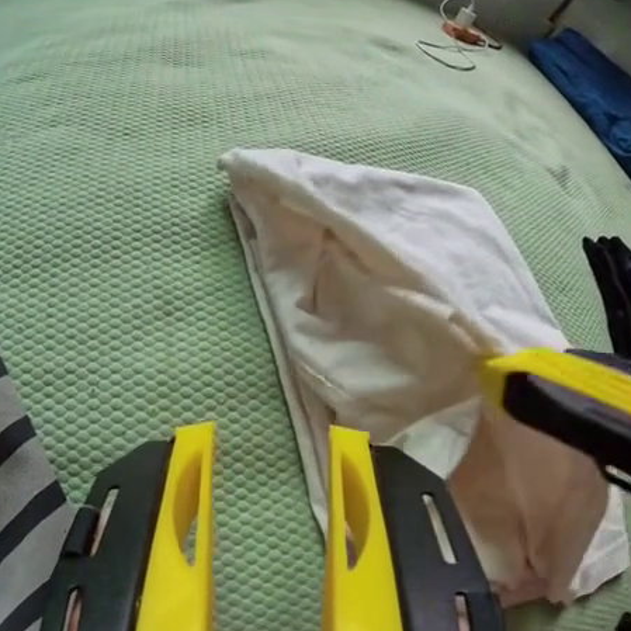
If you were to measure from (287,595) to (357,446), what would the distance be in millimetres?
138

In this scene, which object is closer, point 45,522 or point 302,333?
point 45,522

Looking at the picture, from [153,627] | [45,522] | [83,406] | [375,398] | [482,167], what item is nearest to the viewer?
[153,627]

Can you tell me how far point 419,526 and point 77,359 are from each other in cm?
20.8

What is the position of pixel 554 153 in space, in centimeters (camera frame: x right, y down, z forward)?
(44.6, -33.8, 68.0)

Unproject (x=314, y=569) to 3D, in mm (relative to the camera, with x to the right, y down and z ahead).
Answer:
(2, 141, 191)

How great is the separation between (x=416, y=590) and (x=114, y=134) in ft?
1.239

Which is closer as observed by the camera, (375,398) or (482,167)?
(375,398)

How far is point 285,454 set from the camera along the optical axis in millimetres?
222

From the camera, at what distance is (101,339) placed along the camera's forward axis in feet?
0.715

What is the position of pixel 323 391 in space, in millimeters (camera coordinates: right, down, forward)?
(5, 45, 237)

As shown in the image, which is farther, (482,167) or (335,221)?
(482,167)

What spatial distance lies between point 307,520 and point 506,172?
0.519m

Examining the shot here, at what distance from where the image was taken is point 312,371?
0.240 metres

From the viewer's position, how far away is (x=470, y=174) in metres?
0.463

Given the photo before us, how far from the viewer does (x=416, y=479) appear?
3.76 inches

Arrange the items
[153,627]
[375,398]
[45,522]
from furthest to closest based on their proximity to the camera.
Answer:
[375,398] → [45,522] → [153,627]

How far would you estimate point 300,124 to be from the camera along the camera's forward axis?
389 millimetres

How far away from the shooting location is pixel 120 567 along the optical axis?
62mm

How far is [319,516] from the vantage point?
206 millimetres

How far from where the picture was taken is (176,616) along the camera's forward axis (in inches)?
2.15

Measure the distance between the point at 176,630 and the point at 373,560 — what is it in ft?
0.142

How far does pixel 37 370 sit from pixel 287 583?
7.58 inches
